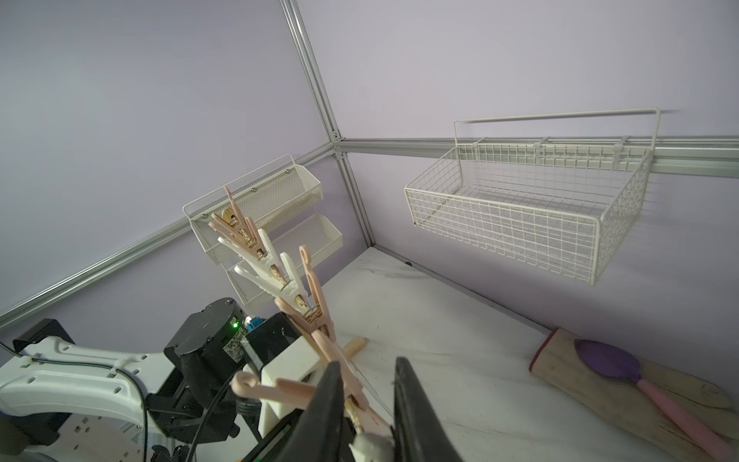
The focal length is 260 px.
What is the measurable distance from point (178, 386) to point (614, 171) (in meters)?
0.584

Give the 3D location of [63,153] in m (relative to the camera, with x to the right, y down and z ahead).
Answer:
(-0.630, -0.140, 0.540)

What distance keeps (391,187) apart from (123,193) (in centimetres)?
67.2

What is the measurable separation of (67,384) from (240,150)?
0.582 m

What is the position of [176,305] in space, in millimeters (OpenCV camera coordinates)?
(-524, 205, 718)

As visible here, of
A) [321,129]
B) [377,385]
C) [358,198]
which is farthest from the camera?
[358,198]

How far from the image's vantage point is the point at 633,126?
0.315m

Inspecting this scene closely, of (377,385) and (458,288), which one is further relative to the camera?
(458,288)

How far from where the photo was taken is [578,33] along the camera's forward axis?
12.26 inches

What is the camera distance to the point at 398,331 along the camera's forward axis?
2.236 feet

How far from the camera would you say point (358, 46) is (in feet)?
1.987

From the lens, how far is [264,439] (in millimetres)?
189

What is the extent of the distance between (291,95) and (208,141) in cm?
26.6

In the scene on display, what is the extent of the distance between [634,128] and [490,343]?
0.445 metres

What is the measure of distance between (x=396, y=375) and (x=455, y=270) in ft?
2.312

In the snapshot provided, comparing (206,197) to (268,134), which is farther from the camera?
(268,134)

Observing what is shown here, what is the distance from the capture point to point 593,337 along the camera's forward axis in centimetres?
51.1

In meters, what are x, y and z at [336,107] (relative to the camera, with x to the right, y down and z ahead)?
(-0.087, -0.343, 0.807)

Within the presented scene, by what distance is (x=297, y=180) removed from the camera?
81.6 cm

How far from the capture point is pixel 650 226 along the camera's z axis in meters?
0.355

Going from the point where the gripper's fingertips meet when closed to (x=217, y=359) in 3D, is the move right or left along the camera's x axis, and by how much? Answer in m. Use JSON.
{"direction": "left", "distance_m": 0.125}

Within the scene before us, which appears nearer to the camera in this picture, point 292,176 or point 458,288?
point 458,288

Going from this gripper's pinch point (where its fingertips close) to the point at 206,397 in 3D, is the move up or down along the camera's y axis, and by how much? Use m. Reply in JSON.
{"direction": "down", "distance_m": 0.096}

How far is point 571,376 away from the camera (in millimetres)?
469

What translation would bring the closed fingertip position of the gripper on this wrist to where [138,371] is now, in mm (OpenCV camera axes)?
(-251, 100, 191)

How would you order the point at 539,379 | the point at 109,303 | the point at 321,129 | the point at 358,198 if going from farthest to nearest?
the point at 358,198 → the point at 321,129 → the point at 109,303 → the point at 539,379

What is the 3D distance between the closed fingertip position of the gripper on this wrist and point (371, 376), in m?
0.583
